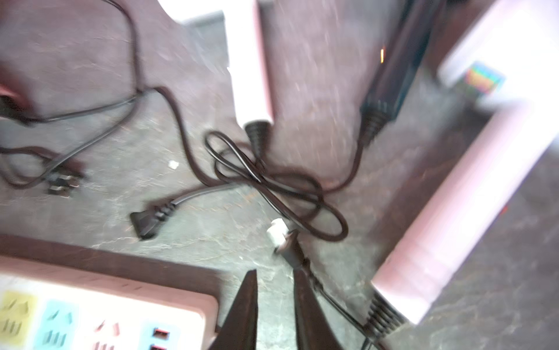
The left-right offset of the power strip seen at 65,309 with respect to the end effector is 17cm to the left.
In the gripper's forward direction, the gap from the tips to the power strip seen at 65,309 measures 3cm.
